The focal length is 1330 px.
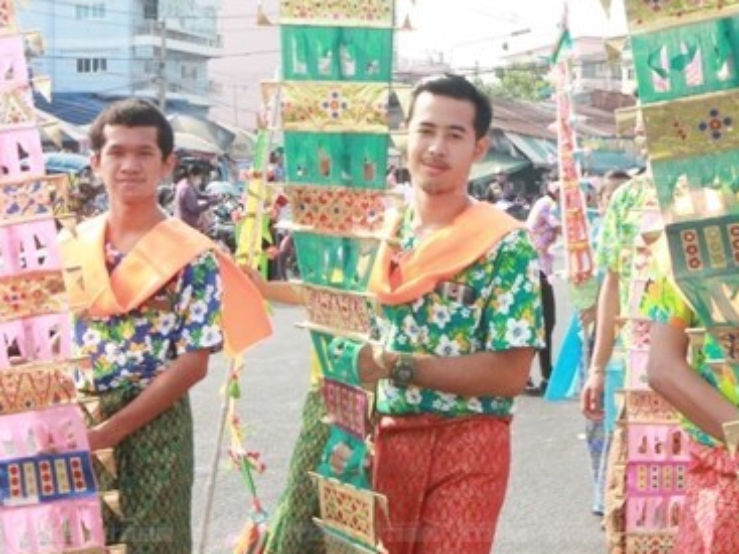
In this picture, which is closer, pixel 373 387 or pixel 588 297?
pixel 373 387

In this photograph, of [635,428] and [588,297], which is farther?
[588,297]

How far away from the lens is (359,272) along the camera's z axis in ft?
10.6

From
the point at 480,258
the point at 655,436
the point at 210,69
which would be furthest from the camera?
the point at 210,69

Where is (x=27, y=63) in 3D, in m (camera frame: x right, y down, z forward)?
(-0.83, -0.53, 3.37)

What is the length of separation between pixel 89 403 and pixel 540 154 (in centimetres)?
3805

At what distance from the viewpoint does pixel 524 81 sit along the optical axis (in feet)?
181

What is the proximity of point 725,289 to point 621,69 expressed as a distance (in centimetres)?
45

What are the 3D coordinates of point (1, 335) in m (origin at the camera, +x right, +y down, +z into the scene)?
(-0.85, 0.13, 3.26)

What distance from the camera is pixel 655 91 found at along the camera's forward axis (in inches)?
86.9

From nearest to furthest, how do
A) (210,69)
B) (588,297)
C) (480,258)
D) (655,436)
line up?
(480,258), (655,436), (588,297), (210,69)

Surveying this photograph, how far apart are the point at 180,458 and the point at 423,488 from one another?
2.08 feet

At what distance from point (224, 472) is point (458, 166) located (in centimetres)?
425

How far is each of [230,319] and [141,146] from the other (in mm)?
578

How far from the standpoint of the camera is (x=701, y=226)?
221cm

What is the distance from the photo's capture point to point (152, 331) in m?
3.26

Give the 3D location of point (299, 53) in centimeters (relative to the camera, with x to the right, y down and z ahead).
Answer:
(-17, -55, 330)

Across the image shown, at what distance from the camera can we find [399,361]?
9.93ft

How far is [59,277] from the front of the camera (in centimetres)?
325

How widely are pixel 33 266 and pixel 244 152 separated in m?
37.5

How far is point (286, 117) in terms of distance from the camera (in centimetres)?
331

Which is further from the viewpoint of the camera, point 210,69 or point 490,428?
point 210,69

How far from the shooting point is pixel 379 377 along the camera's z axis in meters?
3.07
